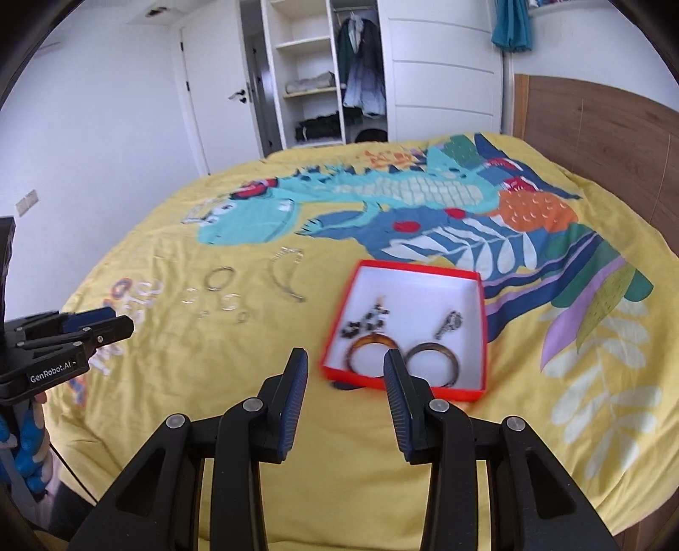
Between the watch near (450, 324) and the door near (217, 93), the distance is 90 inches.
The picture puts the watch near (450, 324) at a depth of 14 inches.
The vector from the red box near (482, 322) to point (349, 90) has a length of 62 inches.
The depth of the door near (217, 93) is 58 inches.
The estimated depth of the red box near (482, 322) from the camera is 13 inches.
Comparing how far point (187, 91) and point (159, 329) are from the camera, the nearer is point (159, 329).
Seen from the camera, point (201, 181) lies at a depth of 45 inches.
